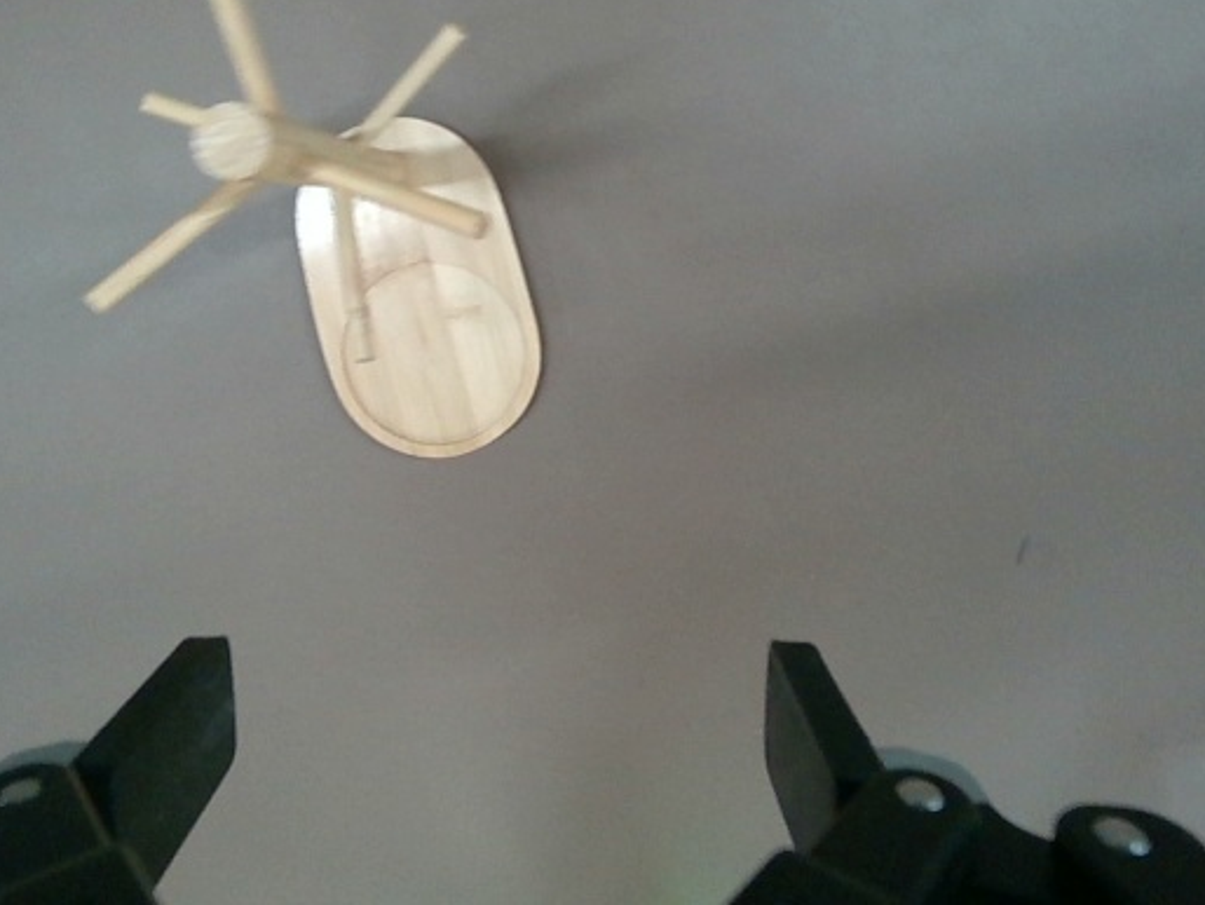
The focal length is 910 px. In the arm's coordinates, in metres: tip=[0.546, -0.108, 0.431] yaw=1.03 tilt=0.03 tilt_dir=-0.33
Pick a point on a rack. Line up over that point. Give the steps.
Rack: at (420, 322)
Spot straight below the gripper: (536, 368)
Offset right in the image: about -0.074 m
Offset up in the image: about 0.032 m
Image right, in the arm's axes = (cos(yaw), sin(yaw)) = (cos(1.03), sin(1.03)) = (0.515, 0.857)
Image up, in the arm's axes = (-sin(yaw), cos(yaw)) = (-0.857, 0.515)
Move = offset right * image right + offset up * image up = -0.074 * (0.515, 0.857) + 0.032 * (-0.857, 0.515) = (-0.066, -0.047) m
Target = tip + move = (0.546, -0.108) + (-0.066, -0.047) = (0.480, -0.155) m
Length of the move = sqrt((-0.066)^2 + (-0.047)^2) = 0.081 m
Lined up before moving (within 0.02 m)? 0.081 >= 0.02, so no
